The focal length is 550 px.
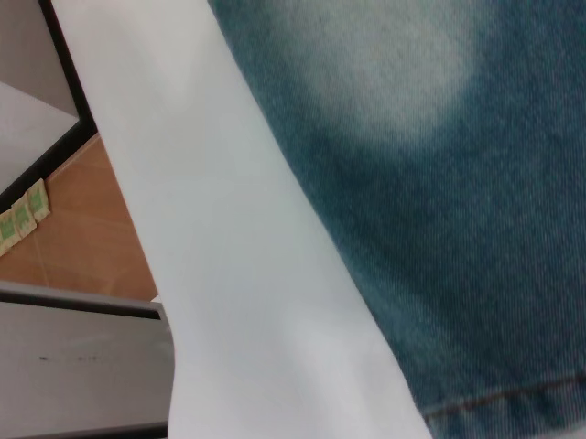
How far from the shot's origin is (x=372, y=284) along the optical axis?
0.768 feet

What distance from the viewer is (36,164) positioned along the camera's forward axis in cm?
143.8

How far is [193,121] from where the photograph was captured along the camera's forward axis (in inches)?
11.72

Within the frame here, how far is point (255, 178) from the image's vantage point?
0.273 m

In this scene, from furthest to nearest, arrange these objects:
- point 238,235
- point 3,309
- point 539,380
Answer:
point 3,309, point 238,235, point 539,380

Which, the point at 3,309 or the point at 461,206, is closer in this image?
the point at 461,206

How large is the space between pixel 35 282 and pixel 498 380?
1443mm

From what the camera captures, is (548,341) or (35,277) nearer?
(548,341)

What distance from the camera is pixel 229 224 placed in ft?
0.907

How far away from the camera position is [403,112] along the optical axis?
0.792 feet

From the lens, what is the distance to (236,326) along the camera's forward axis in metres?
0.266

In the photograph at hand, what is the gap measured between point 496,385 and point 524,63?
12.4cm

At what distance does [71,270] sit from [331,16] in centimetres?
126.6

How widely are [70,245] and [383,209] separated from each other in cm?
130.3

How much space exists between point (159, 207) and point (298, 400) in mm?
127

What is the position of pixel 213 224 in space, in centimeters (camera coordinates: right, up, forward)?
(-4.3, -0.2, 28.1)

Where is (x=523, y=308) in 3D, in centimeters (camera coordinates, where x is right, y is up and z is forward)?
(8.2, -3.2, 20.5)

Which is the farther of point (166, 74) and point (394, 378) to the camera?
point (166, 74)

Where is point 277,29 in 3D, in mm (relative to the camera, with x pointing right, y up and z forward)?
(-11, 95, 278)

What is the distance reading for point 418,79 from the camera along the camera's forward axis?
0.790 ft

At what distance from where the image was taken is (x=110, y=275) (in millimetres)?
1304

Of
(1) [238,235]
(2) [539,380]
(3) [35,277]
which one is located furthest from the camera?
(3) [35,277]

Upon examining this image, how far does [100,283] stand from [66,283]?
4.62 inches
